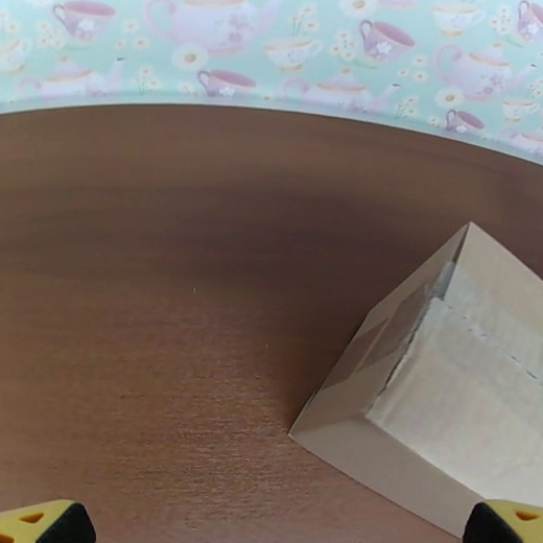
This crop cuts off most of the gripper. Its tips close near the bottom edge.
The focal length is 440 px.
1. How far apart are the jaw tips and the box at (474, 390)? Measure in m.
0.138 metres
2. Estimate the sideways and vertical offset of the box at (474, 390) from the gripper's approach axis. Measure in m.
right: 0.090 metres, down: 0.039 metres
